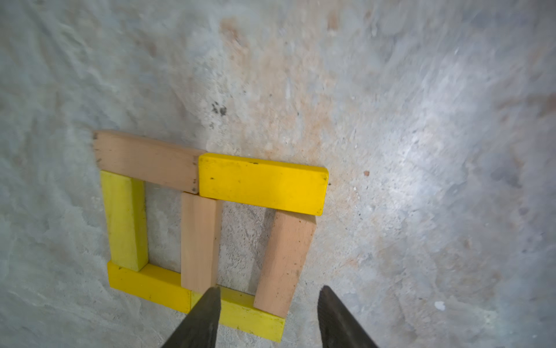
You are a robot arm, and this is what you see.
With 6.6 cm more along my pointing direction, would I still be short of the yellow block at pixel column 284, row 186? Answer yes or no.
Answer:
no
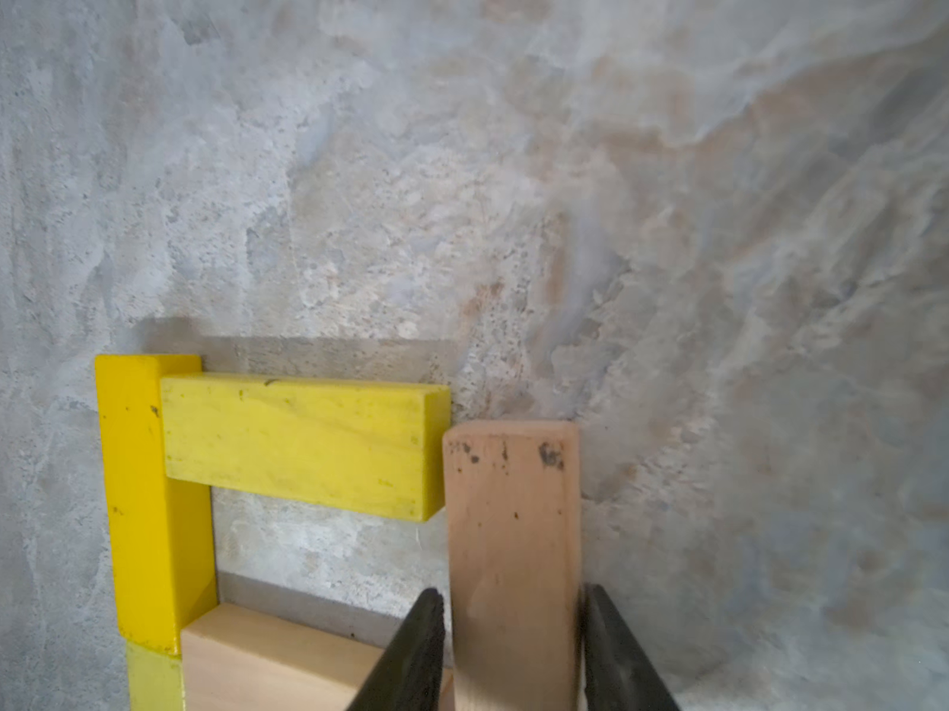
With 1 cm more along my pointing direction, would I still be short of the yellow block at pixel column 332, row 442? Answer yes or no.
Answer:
yes
